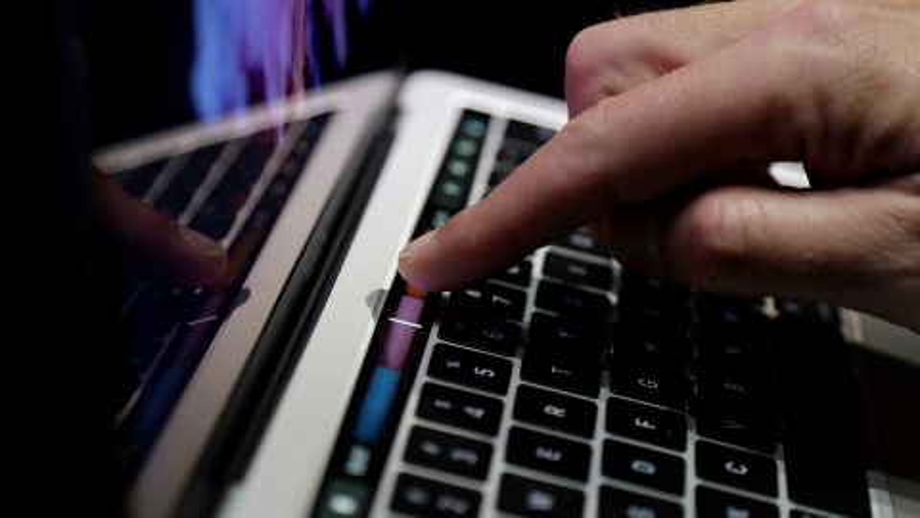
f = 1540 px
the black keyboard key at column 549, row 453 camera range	10.9 inches.
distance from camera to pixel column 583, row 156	11.5 inches.
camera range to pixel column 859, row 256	11.2 inches.
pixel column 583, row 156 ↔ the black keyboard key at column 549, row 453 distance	2.2 inches.
